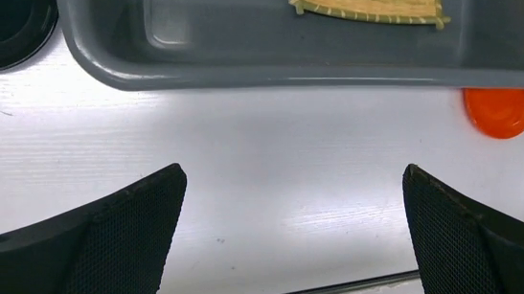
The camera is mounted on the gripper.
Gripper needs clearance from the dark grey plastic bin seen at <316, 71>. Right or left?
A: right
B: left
B
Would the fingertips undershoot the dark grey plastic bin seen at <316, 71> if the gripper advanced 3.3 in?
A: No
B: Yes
B
